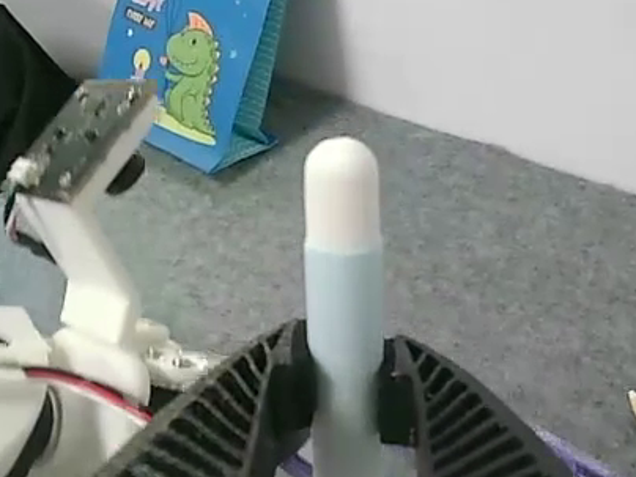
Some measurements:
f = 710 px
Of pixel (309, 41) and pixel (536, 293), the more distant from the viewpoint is pixel (309, 41).
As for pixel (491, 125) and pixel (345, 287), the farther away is pixel (491, 125).
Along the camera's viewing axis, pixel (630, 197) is 0.58 metres out.
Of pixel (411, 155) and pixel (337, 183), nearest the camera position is pixel (337, 183).
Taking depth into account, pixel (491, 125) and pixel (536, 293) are 0.17 metres apart.
